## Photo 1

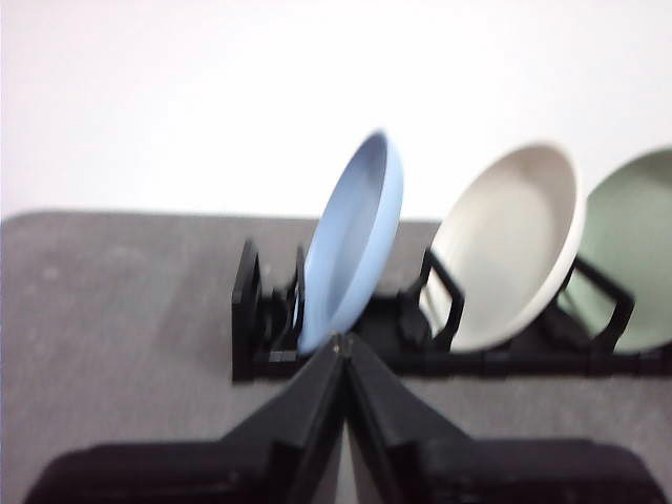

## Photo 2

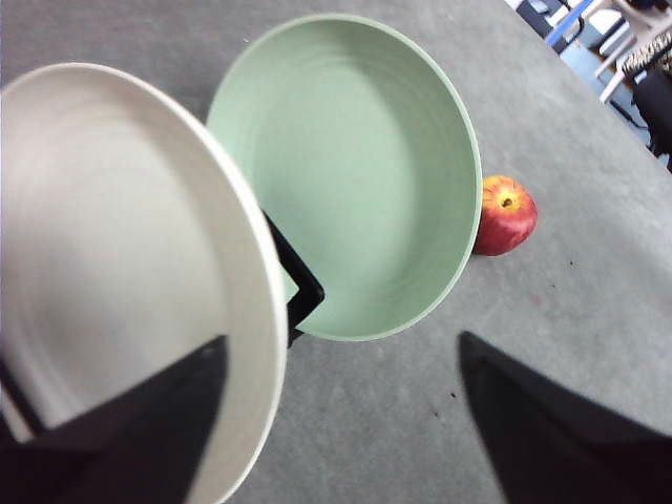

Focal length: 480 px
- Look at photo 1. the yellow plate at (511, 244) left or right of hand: right
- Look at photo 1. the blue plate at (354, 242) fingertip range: 35.7 cm
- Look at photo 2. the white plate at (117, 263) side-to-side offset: 10.9 cm left
